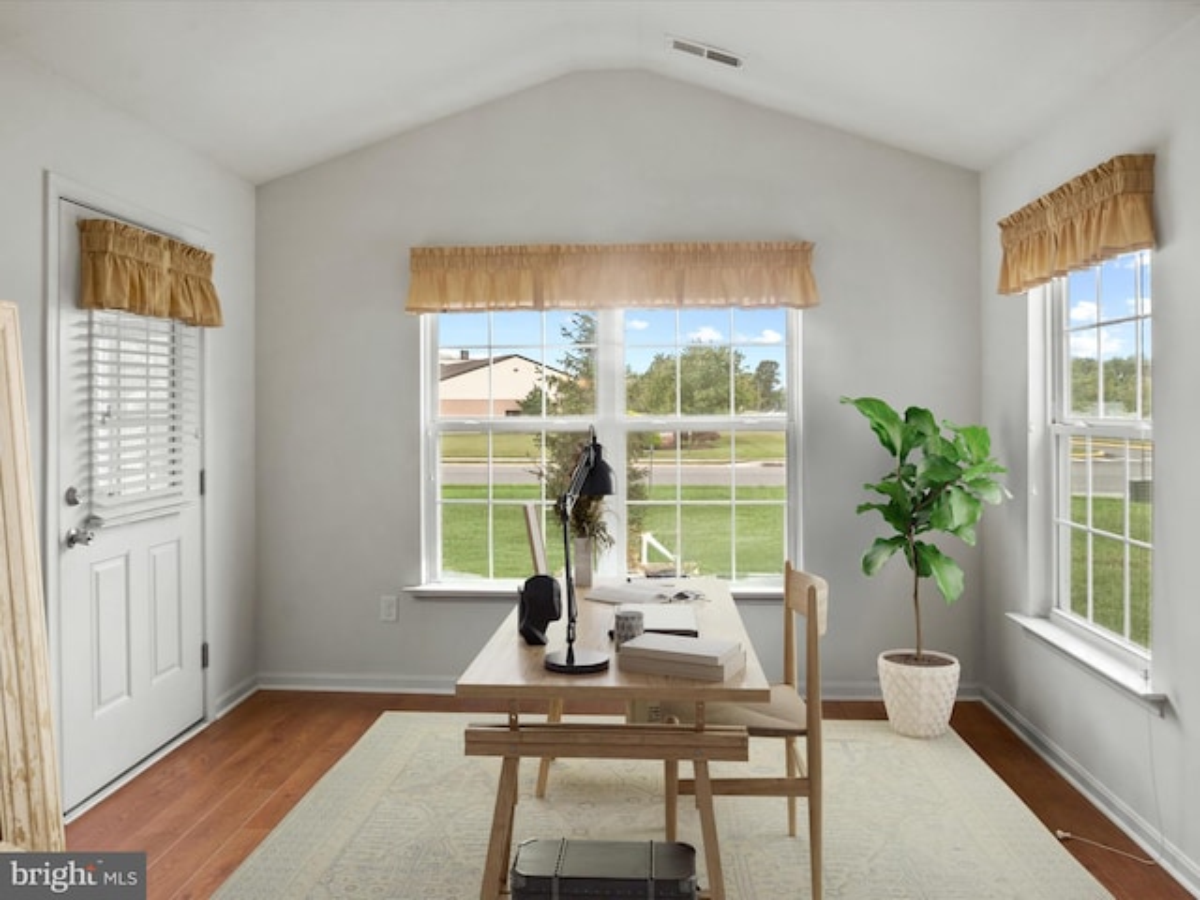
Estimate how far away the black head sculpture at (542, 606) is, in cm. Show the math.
Edges: (539, 574), (539, 646)
Actual size ≈ 21.1 cm
Apparent size = 646 - 574 = 72 px
Focal length ≈ 960 px
Distance from the camera = focal length * actual size / apparent size = 960 * 21.1 / 72 = 281.3 cm
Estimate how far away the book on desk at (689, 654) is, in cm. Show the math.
Edges: (617, 650), (745, 663)
Actual size ≈ 33.9 cm
Apparent size = sqrt((745 - 617)^2 + (663 - 650)^2) = 129 px
Distance from the camera = focal length * actual size / apparent size = 960 * 33.9 / 129 = 252.3 cm
